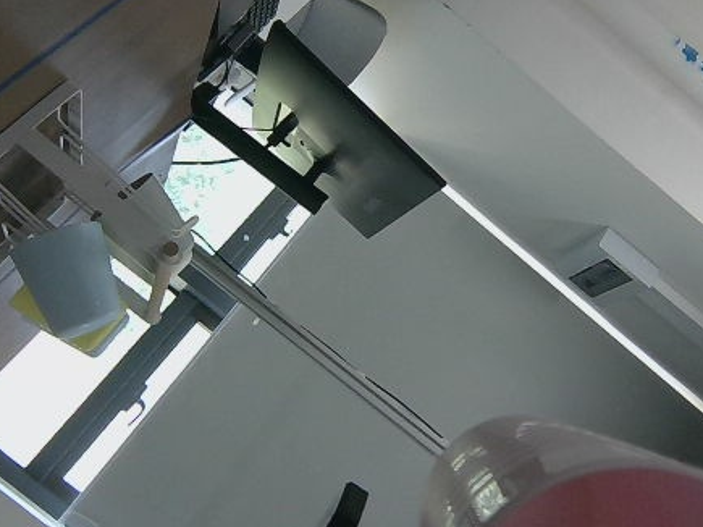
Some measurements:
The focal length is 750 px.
The distance between the lens and the spot at pixel (631, 456) is 225 millimetres.
The z-distance from the camera to the spot at pixel (170, 115) is 1010 millimetres.
The spot at pixel (561, 437) has a depth from the camera of 243 millimetres.
Between the spot at pixel (579, 78) and the spot at pixel (446, 508), the lens is nearest to the spot at pixel (446, 508).
In this image, the depth of the spot at pixel (671, 59) is roughly 2331 millimetres.
Looking through the camera, the spot at pixel (492, 76) is about 2386 millimetres away.
